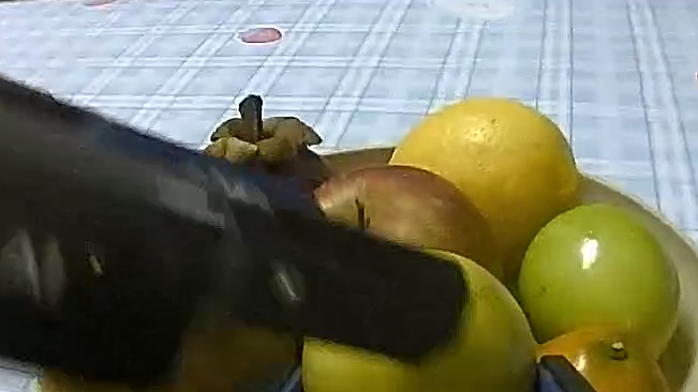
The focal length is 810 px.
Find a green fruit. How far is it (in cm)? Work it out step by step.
Position in the image: (595, 267)
Opposite edges: (522, 262), (678, 286)
Apparent span = √((678 - 522)² + (286 - 262)²) = 158 px
Actual span ≈ 4.3 cm
Depth = focal length × actual span / apparent span = 810 × 4.3 / 158 = 22.0 cm
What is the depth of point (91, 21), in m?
0.53
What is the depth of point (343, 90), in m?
0.40
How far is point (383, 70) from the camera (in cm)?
42.2
